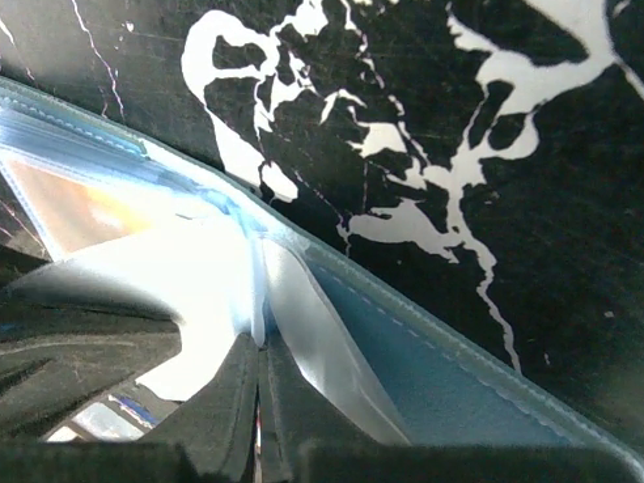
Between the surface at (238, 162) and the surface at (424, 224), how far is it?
1.4 in
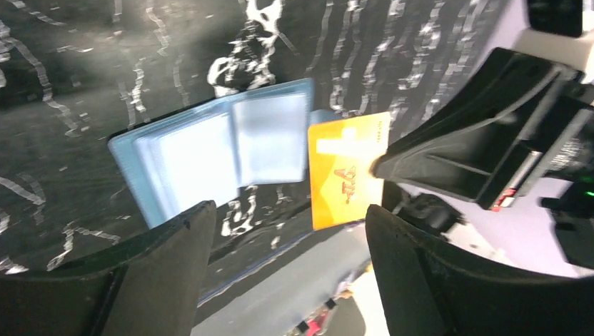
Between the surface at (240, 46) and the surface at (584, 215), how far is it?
11.7 in
